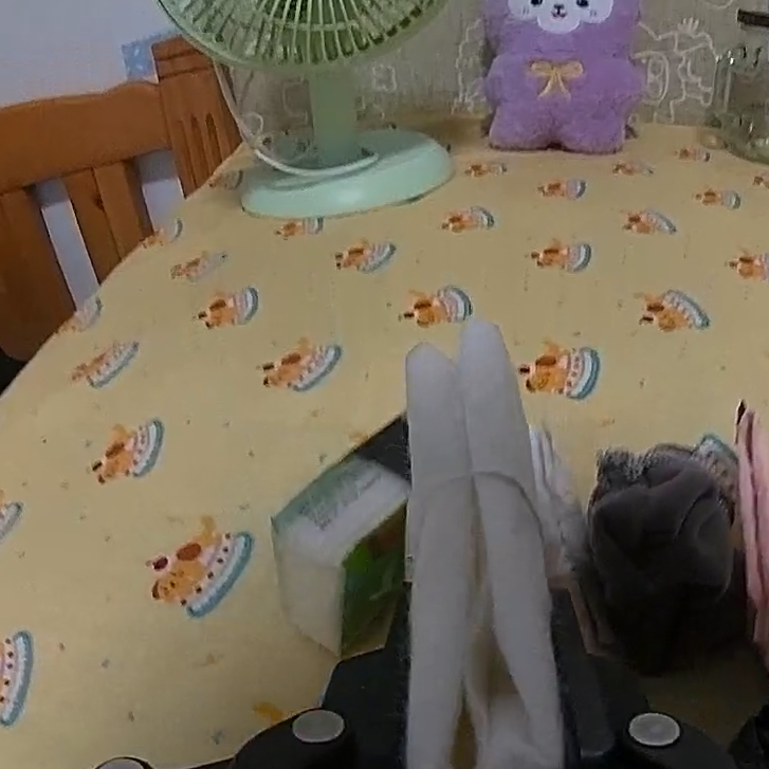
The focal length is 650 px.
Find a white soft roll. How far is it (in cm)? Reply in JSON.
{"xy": [483, 719], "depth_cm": 7.5}
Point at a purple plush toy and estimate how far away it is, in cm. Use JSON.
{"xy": [561, 13], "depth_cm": 46.7}
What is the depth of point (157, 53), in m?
0.532
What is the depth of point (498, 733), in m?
0.073
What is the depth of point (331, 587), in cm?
15.6
